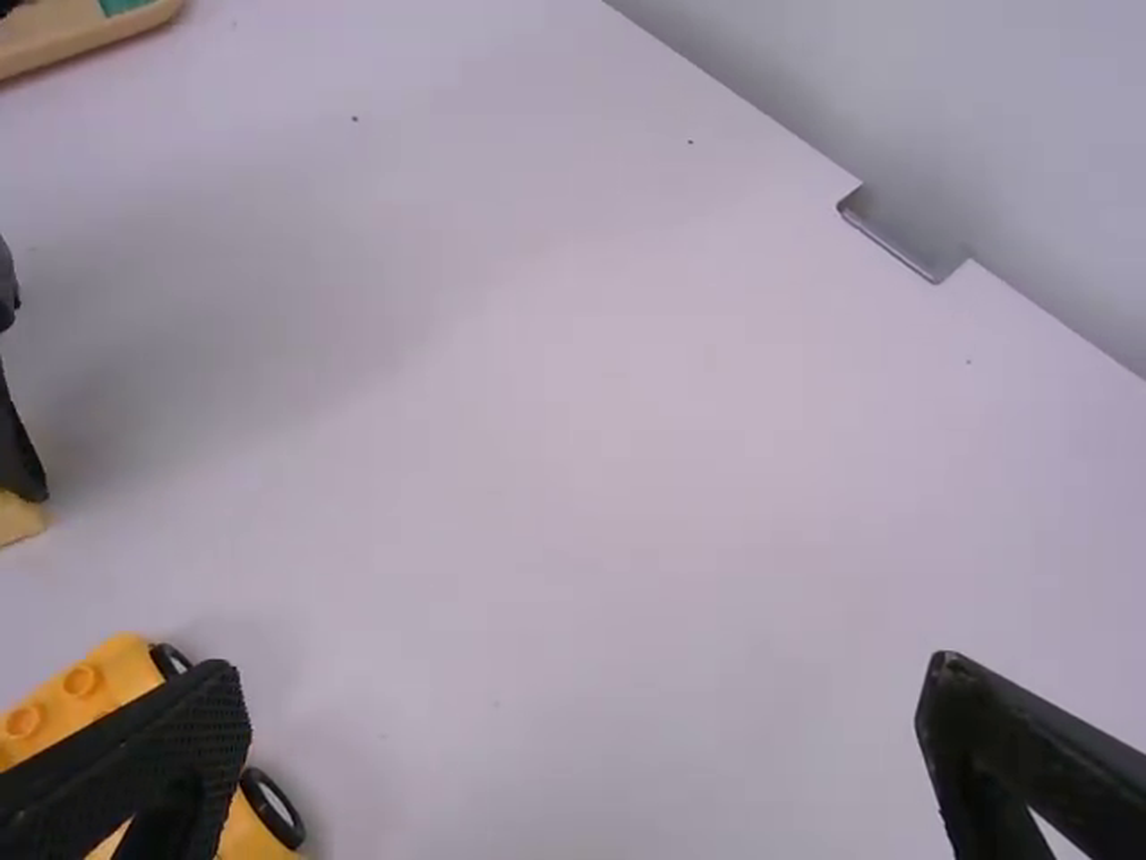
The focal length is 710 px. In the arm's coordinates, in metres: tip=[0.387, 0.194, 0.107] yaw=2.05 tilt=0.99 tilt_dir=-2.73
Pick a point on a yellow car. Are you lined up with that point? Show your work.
Yellow car: pixel (264, 828)
Where the gripper would land, going straight down: (542, 783)
Gap right in the picture ≈ -0.076 m
Gap up in the picture ≈ -0.014 m
Picture right, in the arm's axes = (cos(yaw), sin(yaw)) = (cos(2.05), sin(2.05)) = (-0.461, 0.887)
Picture up, in the arm's axes = (-sin(yaw), cos(yaw)) = (-0.887, -0.461)
Move = gap right × picture right + gap up × picture up = -0.076 × (-0.461, 0.887) + (-0.014) × (-0.887, -0.461) = (0.047, -0.061) m
New position = tip + move = (0.387, 0.194) + (0.047, -0.061) = (0.434, 0.133) m
Length of the move = √(0.047² + (-0.061)²) = 0.077 m
Lined up (within 0.02 m)? 0.077 ≥ 0.02, so no
